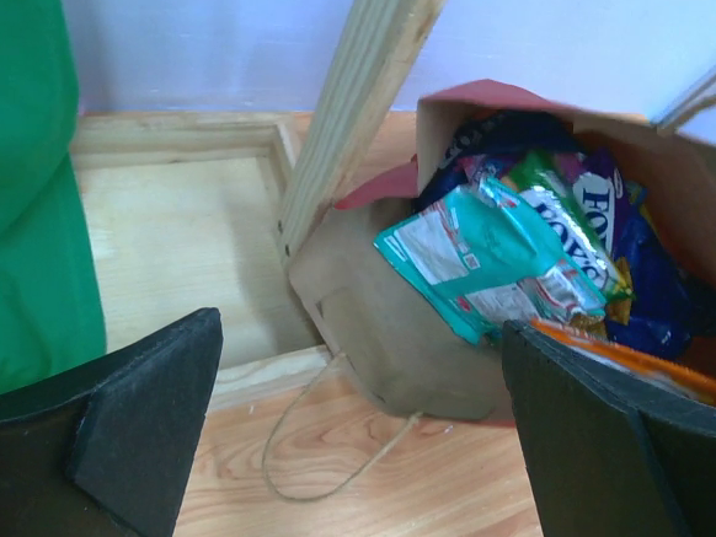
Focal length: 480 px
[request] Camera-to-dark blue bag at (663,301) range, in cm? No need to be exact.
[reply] 38
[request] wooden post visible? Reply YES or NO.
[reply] YES
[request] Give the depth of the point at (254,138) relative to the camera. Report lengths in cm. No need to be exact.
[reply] 44
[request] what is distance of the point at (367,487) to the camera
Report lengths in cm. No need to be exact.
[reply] 36
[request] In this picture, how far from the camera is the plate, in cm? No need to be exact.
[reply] not found
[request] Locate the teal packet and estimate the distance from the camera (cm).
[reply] (484,262), 36 cm
